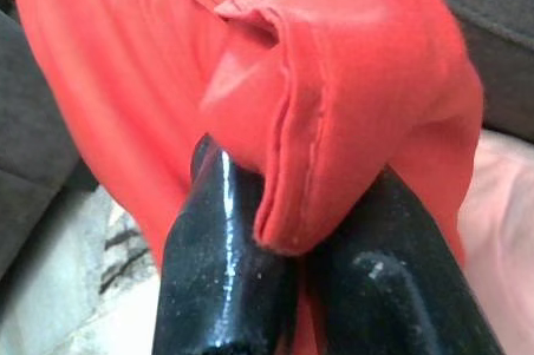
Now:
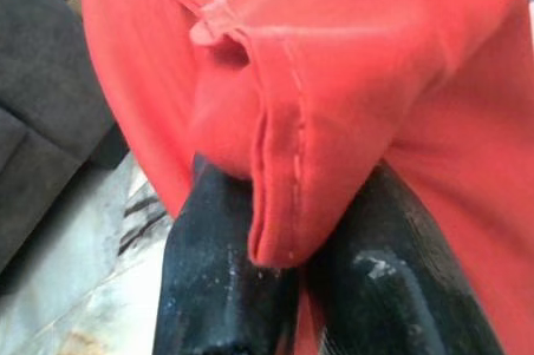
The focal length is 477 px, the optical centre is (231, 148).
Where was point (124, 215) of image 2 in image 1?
[105, 247]
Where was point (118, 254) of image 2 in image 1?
[100, 292]
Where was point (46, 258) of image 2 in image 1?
[29, 288]
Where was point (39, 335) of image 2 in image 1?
out of view
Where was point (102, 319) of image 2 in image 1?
out of view
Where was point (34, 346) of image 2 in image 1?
out of view
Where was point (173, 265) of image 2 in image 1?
on the gripper
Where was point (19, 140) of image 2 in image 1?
out of view
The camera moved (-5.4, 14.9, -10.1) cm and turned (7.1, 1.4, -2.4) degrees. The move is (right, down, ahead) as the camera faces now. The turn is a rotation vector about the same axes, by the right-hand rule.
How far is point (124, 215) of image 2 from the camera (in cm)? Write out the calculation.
Match in image 1: (105, 247)
Lens distortion: small
Corrected for the turn = (105, 247) rotated by (-7.1, -1.4, 2.4) degrees = (82, 306)
Shift in y = 306 - 215 = 91 px
Pixels from centre = 306 - 148 = 158 px
Depth = (focal length * move down - pixels from centre * move ahead) / shift = (477 * 14.9 - 158 * (-10.1)) / 91 = (7107.3 - (-1595.8)) / 91 = 8703.1 / 91 = 95.6 cm
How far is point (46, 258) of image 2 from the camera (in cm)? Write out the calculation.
Match in image 1: (29, 288)
Lens distortion: small
Corrected for the turn = (29, 288) rotated by (-7.1, -1.4, 2.4) degrees = (-2, 347)
Shift in y = 347 - 258 = 89 px
Pixels from centre = 347 - 148 = 199 px
Depth = (focal length * move down - pixels from centre * move ahead) / shift = (477 * 14.9 - 199 * (-10.1)) / 89 = (7107.3 - (-2009.9)) / 89 = 9117.2 / 89 = 102.4 cm
